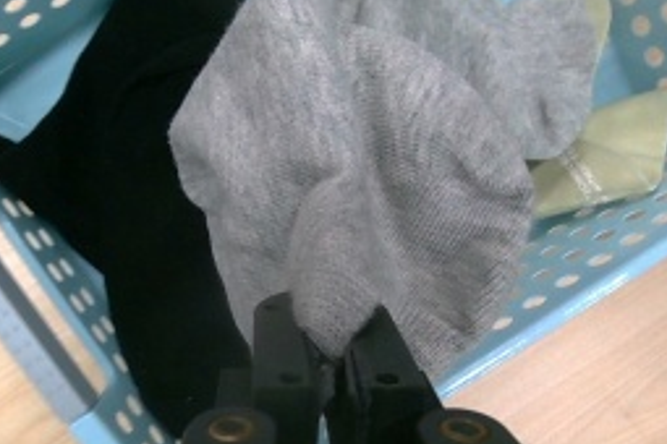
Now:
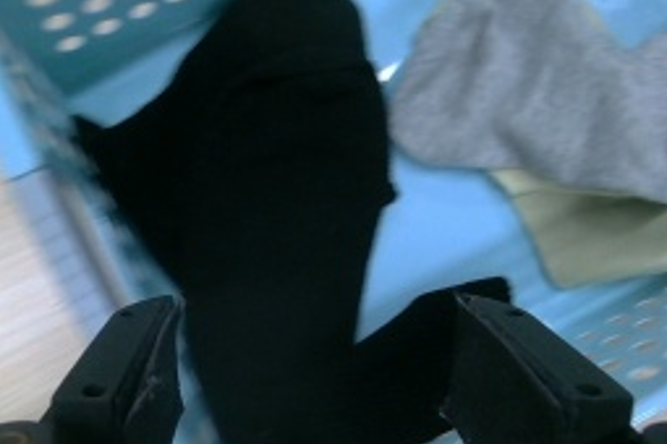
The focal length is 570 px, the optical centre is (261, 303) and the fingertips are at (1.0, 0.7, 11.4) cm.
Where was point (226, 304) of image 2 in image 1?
[144, 287]
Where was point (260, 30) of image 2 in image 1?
[146, 23]
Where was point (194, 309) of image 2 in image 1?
[115, 295]
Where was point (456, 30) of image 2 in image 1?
[337, 1]
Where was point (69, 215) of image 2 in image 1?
out of view
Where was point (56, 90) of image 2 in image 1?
out of view
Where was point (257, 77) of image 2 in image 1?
[148, 72]
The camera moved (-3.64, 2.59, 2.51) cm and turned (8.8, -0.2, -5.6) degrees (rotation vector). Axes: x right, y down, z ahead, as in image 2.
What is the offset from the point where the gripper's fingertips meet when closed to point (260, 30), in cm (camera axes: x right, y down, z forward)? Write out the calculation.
Same point in image 1: (146, 23)
Lens distortion: small
With the camera's turn undone = (146, 23) rotated by (-8.8, 0.2, 5.6) degrees = (177, 116)
Disparity in y = 116 - 30 = 86 px
Pixels from centre = 116 - 303 = -187 px
Depth = (focal length * move down - pixels from centre * move ahead) / disparity = (570 * 2.59 - (-187) * 2.51) / 86 = (1476.3 - (-469.37)) / 86 = 1945.67 / 86 = 22.6 cm
Right of the camera = (x - centre x) * depth / focal length = (260 - 261) * 22.6 / 570 = 0.0 cm
Down from the camera = (y - centre y) * depth / focal length = (30 - 303) * 22.6 / 570 = -10.8 cm
From the fingertips = (right, down, depth) - fingertips = (0.0, -10.8, 22.6) - (1.0, 0.7, 11.4) = (-1.0, -11.5, 11.2) cm
Would the fingertips close on that exact spot? no
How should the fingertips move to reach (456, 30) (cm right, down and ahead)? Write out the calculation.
Same point in image 1: (337, 1)
Lens distortion: small
With the camera's turn undone = (337, 1) rotated by (-8.8, 0.2, 5.6) degrees = (357, 113)
Disparity in x = 357 - 456 = -99 px
Pixels from centre = 357 - 261 = 96 px
Depth = (focal length * move right - pixels from centre * move ahead) / disparity = (570 * (-3.64) - 96 * 2.51) / (-99) = (-2074.8 - 240.96) / (-99) = -2315.76 / (-99) = 23.4 cm
Right of the camera = (x - centre x) * depth / focal length = (456 - 261) * 23.4 / 570 = 8.0 cm
Down from the camera = (y - centre y) * depth / focal length = (30 - 303) * 23.4 / 570 = -11.2 cm
From the fingertips = (right, down, depth) - fingertips = (8.0, -11.2, 23.4) - (1.0, 0.7, 11.4) = (7.0, -11.9, 12.0) cm
Would the fingertips close on that exact spot? no
